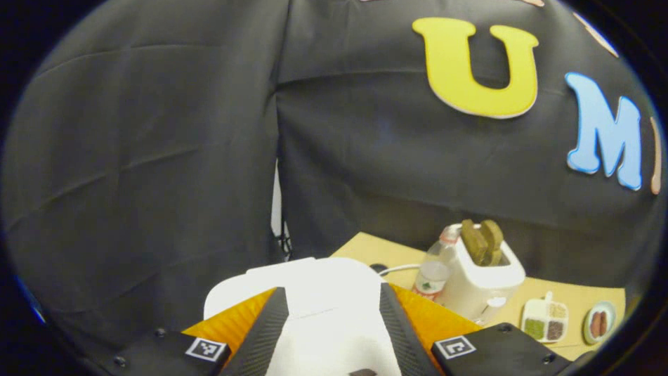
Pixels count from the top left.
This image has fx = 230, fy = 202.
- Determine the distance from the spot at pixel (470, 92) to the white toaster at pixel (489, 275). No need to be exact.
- 440 mm
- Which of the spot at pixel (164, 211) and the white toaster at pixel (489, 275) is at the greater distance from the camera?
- the spot at pixel (164, 211)
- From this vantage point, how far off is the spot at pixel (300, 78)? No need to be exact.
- 636 mm
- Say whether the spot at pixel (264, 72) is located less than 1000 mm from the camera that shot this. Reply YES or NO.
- YES
